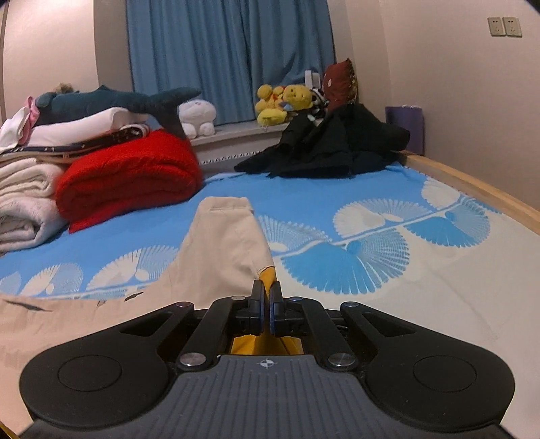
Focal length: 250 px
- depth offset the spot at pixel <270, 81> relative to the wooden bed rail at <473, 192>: 128 cm
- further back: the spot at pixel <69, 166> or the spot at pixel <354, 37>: the spot at pixel <354, 37>
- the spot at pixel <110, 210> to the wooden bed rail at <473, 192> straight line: 123 cm
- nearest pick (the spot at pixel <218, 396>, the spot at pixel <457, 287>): the spot at pixel <218, 396>
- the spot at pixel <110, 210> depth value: 80 cm
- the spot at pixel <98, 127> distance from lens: 75 cm
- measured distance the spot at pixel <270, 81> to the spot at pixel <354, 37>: 88 cm
